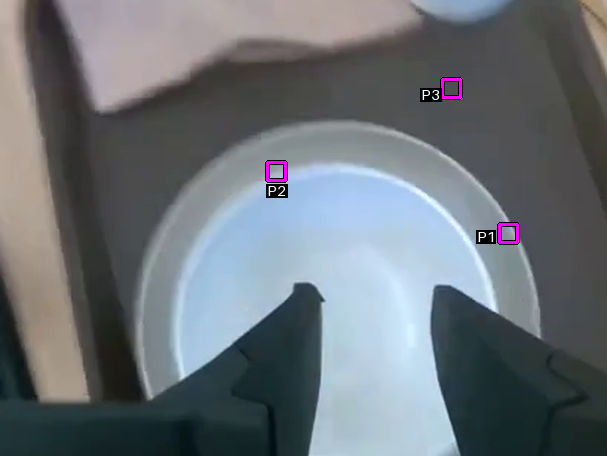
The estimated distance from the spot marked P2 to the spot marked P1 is 0.149 meters.
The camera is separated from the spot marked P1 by 0.286 meters.
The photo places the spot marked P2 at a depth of 0.306 meters.
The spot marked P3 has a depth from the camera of 0.312 meters.
